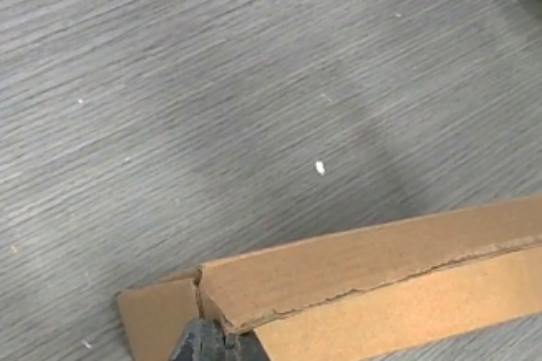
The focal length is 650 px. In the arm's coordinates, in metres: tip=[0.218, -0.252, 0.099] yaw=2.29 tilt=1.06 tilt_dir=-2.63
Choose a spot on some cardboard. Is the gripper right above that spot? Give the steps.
Cardboard: at (343, 298)
Going straight down, the gripper lands at: (150, 347)
Offset right in the image ~ 0.026 m
Offset up in the image ~ 0.009 m
Image right, in the arm's axes = (cos(yaw), sin(yaw)) = (cos(2.29), sin(2.29)) = (-0.659, 0.752)
Image up, in the arm's axes = (-sin(yaw), cos(yaw)) = (-0.752, -0.659)
Move = offset right * image right + offset up * image up = 0.026 * (-0.659, 0.752) + 0.009 * (-0.752, -0.659) = (-0.024, 0.014) m
New position = tip + move = (0.218, -0.252) + (-0.024, 0.014) = (0.194, -0.238) m
Distance to move = sqrt((-0.024)**2 + 0.014**2) = 0.028 m
Lined up (within 0.02 m)? 0.028 >= 0.02, so no
